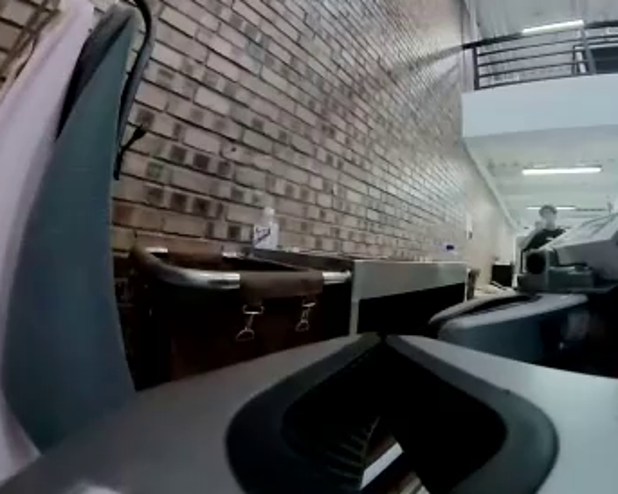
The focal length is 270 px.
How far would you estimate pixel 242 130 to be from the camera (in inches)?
32.76

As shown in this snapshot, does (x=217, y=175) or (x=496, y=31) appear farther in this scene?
(x=496, y=31)

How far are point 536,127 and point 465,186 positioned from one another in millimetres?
1070

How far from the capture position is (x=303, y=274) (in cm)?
45.2

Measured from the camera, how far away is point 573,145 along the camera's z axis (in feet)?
6.715

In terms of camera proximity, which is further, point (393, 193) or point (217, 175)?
point (393, 193)

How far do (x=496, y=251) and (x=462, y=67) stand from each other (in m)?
3.620

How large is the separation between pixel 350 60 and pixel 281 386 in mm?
1442

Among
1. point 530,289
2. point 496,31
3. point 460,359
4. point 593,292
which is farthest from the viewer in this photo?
point 496,31

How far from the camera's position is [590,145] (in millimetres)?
1927

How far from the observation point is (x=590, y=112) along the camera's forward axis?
1569mm

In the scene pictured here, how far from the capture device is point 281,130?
93.8 cm

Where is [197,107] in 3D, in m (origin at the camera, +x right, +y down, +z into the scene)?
(-0.336, -0.383, 0.719)

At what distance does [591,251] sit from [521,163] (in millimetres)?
4156

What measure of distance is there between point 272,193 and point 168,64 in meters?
0.513

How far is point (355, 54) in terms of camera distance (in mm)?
1166

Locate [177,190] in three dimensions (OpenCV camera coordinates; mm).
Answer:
(-359, -143, 723)

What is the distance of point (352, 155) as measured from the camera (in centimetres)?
123.4

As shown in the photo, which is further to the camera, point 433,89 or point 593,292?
point 433,89

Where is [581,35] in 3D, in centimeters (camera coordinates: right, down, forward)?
(311.1, -249.8, 156.0)

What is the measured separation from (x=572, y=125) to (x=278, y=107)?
2931 mm

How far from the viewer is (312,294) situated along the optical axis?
46.5 cm

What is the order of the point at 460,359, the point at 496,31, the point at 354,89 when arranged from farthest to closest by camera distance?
the point at 496,31, the point at 354,89, the point at 460,359
